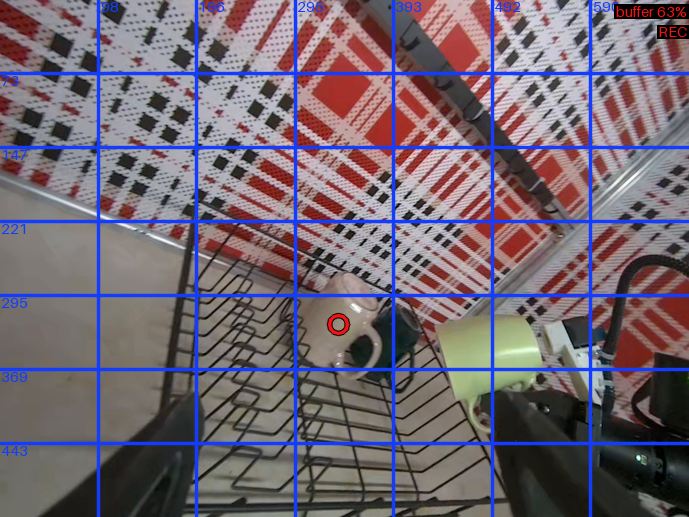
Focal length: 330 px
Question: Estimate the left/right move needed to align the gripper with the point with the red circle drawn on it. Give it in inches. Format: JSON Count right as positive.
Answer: {"right_in": -0.3}

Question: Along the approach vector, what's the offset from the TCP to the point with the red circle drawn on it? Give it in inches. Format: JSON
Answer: {"result_in": 12.0}

